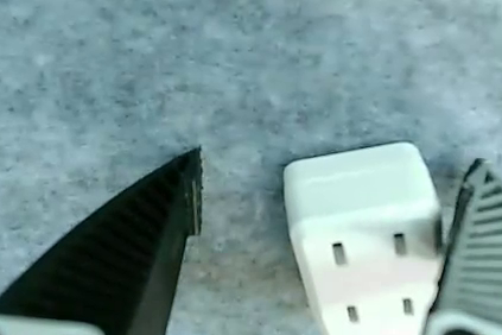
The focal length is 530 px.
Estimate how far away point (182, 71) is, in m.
0.109
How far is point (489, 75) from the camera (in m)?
0.109
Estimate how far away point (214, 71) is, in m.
0.109
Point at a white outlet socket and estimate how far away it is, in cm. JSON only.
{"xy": [364, 240], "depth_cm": 10.5}
